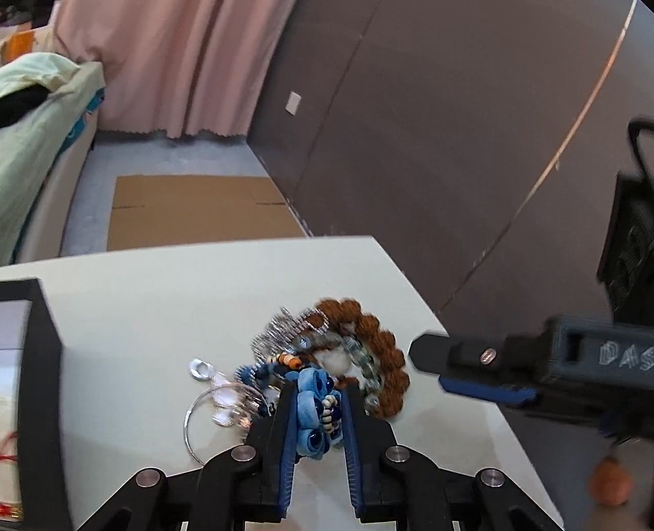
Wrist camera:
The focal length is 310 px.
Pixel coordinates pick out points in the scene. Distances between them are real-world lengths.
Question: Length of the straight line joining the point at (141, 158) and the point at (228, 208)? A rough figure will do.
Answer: Close to 0.55 m.

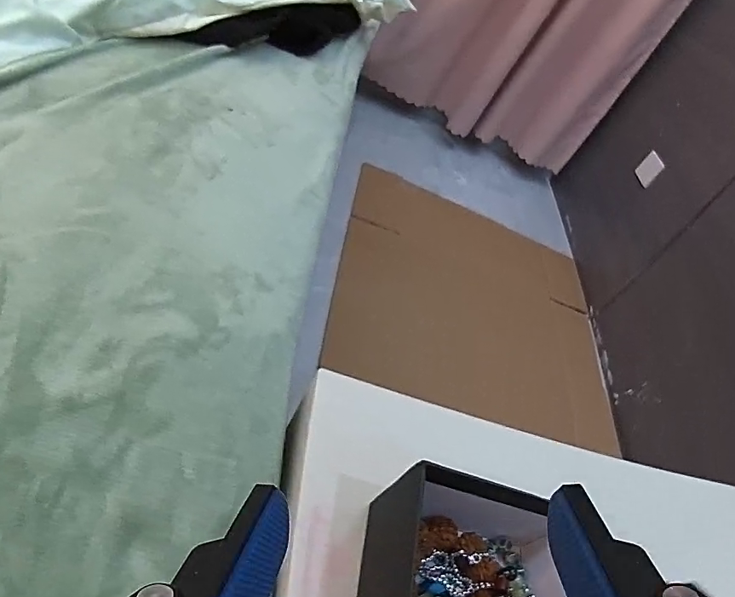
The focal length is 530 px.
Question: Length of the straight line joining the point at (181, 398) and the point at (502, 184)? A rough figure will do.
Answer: Close to 1.47 m.

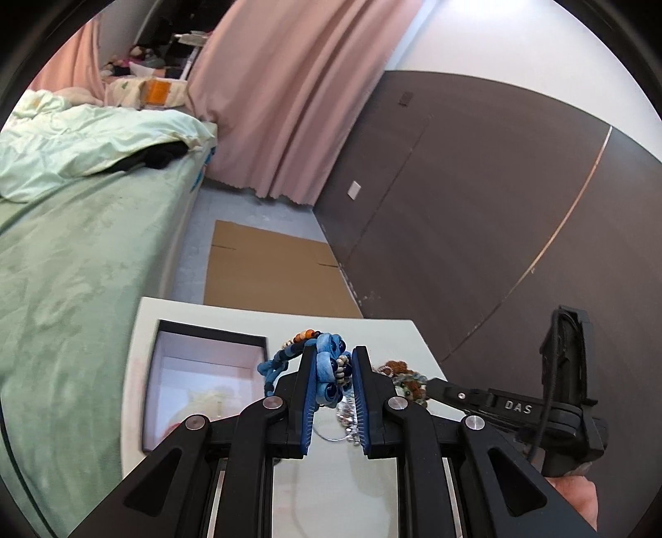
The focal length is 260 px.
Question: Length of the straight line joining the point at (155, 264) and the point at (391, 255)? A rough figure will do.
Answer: Close to 0.87 m.

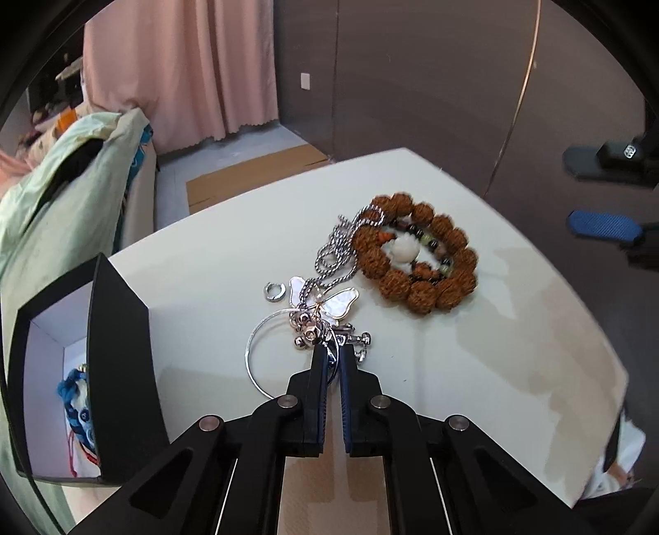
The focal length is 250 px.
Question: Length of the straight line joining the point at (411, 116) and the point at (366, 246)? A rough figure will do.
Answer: Close to 0.66 m.

